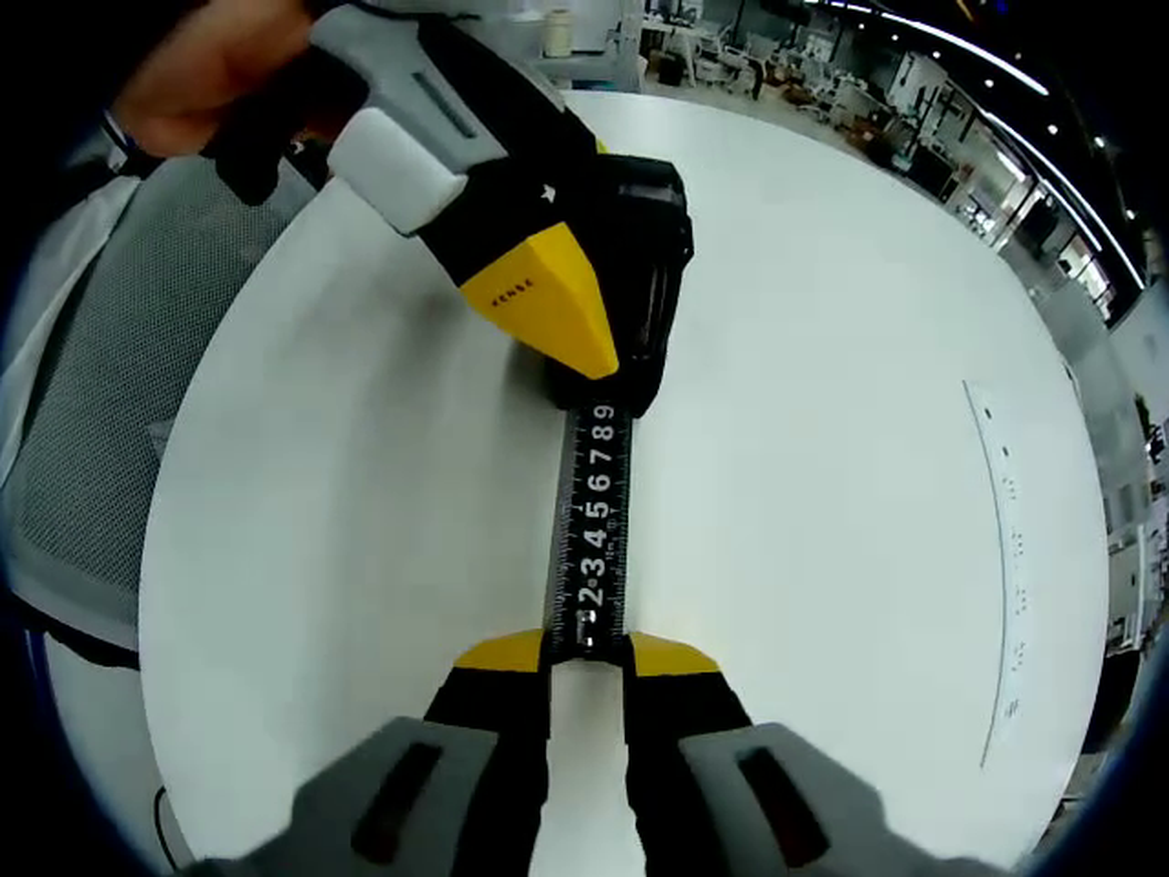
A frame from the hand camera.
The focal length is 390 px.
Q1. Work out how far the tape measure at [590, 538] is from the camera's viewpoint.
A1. Looks like 12.5 cm.

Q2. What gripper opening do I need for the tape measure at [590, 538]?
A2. Something like 2.4 cm.

